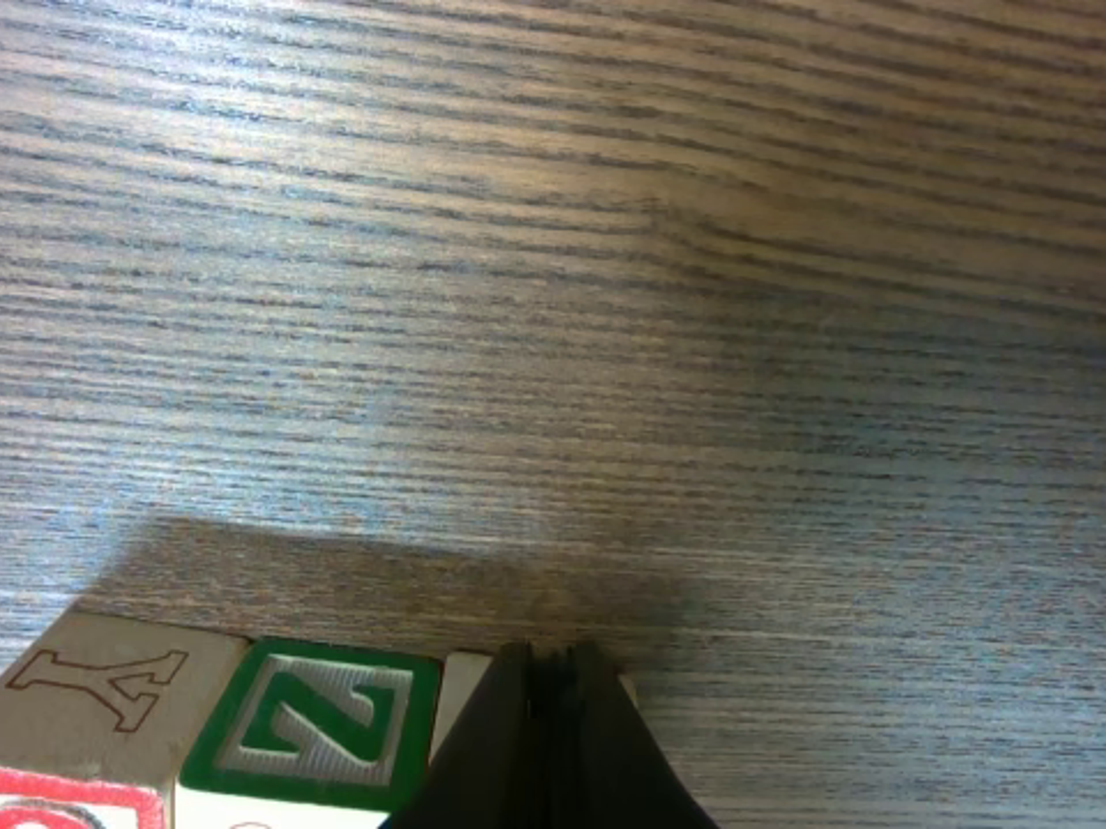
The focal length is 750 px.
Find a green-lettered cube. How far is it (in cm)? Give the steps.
Location: (309, 751)
Edges: (201, 734), (429, 734)
Size in the image = 429 - 201 = 228 px
Real size ~ 2.9 cm
Distance from the camera = focal length * real size / size in the image = 750 * 2.9 / 228 = 9.5 cm
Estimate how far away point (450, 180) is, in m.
0.095
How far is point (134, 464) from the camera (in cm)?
10.8
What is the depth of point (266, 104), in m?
0.092
